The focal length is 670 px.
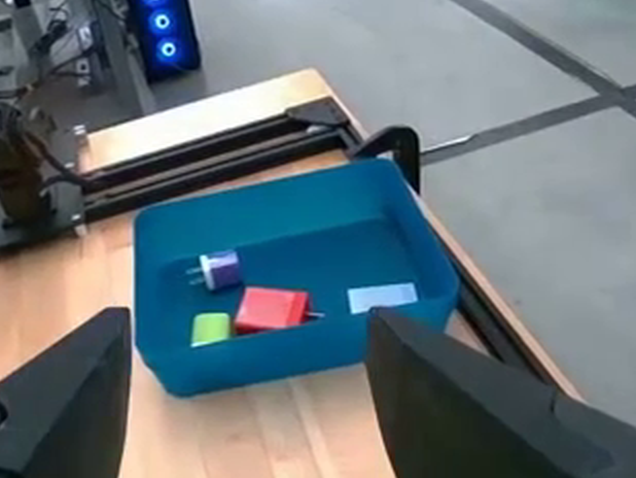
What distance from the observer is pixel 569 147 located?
2.108 metres

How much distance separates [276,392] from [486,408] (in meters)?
0.484

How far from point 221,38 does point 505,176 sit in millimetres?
1432

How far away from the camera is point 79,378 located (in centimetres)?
7.4

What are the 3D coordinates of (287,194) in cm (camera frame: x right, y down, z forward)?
(-3.3, -4.4, 66.9)

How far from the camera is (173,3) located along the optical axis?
245.3cm

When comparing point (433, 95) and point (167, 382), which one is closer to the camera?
point (167, 382)

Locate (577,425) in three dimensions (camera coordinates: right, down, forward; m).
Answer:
(0.025, 0.019, 0.073)

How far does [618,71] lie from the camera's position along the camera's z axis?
238.8cm

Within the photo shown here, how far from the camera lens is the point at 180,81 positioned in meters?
2.625

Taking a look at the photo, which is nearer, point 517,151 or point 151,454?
point 151,454

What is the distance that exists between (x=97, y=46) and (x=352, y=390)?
86.25 inches

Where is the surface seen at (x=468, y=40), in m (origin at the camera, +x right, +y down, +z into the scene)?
(0.548, -0.748, 2.632)

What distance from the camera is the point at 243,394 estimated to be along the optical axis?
1.790 ft

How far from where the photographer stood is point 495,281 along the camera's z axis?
5.731 ft

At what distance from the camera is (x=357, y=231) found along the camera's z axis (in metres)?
0.689

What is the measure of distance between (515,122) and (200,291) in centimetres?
178.6

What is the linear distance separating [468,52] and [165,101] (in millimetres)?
1134

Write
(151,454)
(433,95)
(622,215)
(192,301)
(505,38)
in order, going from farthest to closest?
(505,38) → (433,95) → (622,215) → (192,301) → (151,454)

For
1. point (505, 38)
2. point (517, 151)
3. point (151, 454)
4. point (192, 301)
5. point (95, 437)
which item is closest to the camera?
point (95, 437)

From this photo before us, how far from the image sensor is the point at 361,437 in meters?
0.512

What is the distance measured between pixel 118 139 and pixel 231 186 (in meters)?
0.191

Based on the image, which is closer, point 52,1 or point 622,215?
point 622,215
